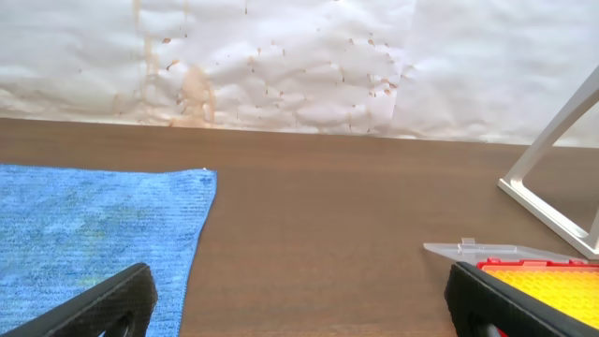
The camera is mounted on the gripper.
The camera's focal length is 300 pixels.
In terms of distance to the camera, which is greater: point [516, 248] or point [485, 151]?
point [485, 151]
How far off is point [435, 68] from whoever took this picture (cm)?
59.6cm
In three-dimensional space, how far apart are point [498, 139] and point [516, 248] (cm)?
39.5cm
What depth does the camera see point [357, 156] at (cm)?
55.6cm
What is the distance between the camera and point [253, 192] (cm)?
43.3cm
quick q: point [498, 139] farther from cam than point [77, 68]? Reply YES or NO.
YES
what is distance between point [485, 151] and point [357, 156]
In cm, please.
29.6cm
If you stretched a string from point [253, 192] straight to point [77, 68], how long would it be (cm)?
41.2cm
